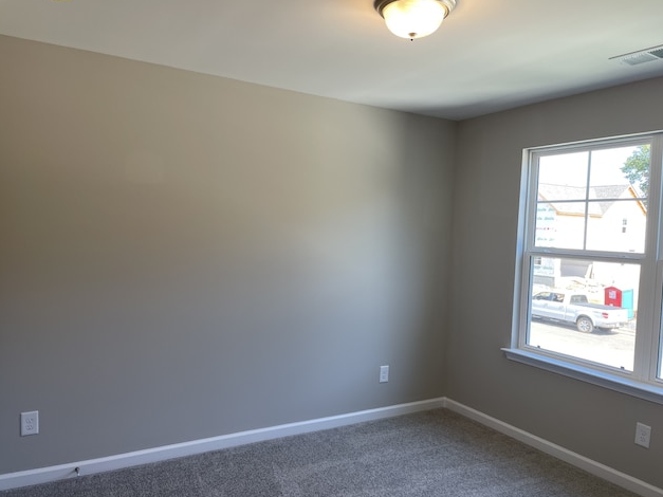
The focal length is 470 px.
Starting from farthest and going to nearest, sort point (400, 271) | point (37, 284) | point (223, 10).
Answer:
point (400, 271), point (37, 284), point (223, 10)

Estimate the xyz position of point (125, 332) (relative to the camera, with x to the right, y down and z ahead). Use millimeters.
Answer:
(-1199, 489, 2739)

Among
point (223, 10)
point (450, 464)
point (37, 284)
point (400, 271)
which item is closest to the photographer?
point (223, 10)

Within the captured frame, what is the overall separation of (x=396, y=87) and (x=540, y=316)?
1880mm

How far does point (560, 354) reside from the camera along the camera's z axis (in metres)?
3.20

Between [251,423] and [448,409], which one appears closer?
[251,423]

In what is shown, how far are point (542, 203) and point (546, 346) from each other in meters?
1.00

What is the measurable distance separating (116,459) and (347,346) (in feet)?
5.37

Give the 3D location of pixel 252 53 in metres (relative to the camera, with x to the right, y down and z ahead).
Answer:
(-0.42, -1.03, 2.50)

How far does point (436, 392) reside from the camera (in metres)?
3.94

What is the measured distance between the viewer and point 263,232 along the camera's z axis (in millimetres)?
3128

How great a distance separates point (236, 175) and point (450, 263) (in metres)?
1.94

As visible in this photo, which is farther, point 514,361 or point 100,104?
point 514,361

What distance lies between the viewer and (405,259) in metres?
3.72

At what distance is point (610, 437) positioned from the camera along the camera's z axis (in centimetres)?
285

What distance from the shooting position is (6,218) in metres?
2.43

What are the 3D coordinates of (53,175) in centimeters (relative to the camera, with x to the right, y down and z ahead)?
(-149, -39, 252)

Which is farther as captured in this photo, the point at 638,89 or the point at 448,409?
the point at 448,409

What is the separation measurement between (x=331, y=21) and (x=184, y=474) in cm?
253

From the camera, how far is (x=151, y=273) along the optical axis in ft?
9.16

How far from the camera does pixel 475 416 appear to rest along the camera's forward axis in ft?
12.1

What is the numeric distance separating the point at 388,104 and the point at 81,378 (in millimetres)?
2662

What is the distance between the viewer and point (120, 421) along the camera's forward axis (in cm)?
275
